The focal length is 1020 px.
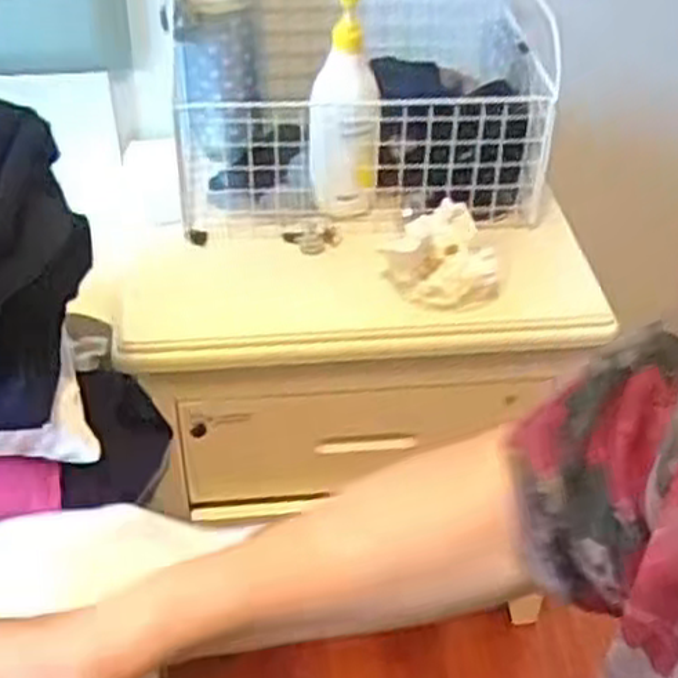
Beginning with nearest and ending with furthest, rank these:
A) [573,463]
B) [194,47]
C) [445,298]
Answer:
[573,463]
[445,298]
[194,47]

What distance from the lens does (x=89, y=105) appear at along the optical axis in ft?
4.045

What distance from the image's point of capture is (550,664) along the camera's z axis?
111.6 cm

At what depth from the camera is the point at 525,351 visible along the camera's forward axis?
1038mm

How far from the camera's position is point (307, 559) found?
46.9 cm

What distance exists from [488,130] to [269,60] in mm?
292

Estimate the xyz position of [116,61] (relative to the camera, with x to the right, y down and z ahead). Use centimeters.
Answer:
(-25.4, -31.5, 119.9)

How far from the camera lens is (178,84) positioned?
118.4 cm

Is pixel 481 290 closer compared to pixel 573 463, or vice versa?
pixel 573 463

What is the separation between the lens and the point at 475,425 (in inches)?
42.91

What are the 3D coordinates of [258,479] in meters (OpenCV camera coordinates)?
(-0.086, 0.151, 1.082)

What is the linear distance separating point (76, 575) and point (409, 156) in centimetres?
58.9

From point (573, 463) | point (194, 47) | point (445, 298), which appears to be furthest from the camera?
point (194, 47)

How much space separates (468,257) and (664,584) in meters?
0.696

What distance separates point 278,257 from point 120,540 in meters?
0.459

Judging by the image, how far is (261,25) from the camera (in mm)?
1157

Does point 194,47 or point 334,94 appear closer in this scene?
point 334,94

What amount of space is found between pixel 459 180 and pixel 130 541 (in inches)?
22.14

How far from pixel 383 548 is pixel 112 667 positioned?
0.440 feet

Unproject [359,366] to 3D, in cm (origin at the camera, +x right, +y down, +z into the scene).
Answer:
(2.0, 2.8, 99.6)

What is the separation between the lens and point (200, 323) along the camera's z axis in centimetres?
106.6

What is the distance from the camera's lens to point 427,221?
1.026 m
